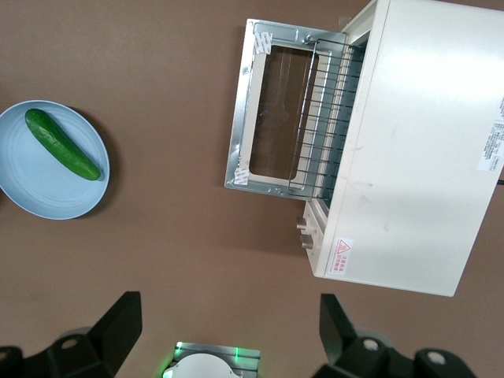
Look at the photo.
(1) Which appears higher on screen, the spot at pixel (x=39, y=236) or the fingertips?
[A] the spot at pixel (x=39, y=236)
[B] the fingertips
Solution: [A] the spot at pixel (x=39, y=236)
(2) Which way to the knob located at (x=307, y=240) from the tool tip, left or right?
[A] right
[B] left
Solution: [A] right
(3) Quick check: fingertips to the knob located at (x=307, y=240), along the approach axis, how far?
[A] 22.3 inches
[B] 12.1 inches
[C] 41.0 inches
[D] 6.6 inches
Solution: [B] 12.1 inches
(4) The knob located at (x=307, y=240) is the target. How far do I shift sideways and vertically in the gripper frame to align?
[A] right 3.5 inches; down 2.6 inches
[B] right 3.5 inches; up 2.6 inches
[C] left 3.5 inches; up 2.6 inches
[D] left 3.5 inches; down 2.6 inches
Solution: [A] right 3.5 inches; down 2.6 inches
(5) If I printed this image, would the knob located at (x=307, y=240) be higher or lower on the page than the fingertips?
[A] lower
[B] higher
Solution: [B] higher
